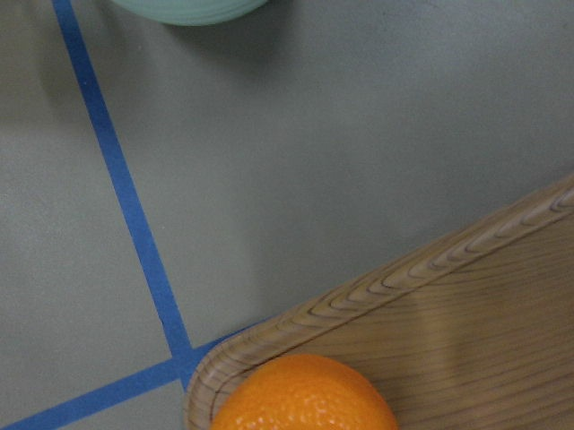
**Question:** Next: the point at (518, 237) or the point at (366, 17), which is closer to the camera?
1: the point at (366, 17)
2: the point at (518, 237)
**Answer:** 2

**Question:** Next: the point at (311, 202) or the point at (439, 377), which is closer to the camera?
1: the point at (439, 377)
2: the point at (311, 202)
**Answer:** 1

